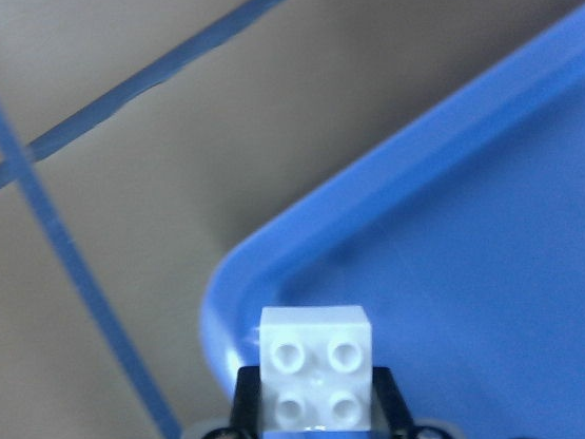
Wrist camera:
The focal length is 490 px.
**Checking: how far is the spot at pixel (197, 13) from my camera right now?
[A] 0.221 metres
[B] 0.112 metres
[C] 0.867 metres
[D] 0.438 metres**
[A] 0.221 metres

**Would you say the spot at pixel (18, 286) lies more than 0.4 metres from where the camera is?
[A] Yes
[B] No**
[B] No

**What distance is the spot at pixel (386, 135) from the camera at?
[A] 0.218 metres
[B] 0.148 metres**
[A] 0.218 metres

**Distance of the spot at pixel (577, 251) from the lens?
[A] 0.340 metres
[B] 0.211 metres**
[B] 0.211 metres

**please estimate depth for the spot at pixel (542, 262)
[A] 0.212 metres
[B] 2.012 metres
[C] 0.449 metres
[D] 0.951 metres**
[A] 0.212 metres

